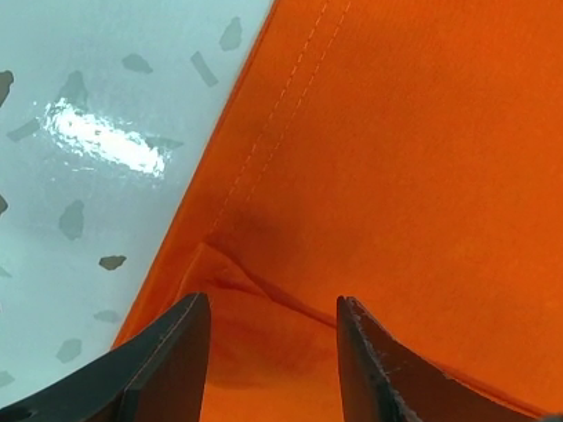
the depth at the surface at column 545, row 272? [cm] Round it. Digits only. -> 19
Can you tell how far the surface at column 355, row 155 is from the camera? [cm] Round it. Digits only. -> 17
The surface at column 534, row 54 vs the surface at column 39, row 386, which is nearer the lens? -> surface at column 534, row 54
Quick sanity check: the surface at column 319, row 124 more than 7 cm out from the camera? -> yes
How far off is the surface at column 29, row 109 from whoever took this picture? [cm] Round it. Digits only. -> 16
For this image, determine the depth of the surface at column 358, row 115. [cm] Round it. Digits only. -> 17
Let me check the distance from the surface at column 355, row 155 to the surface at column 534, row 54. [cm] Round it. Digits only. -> 6
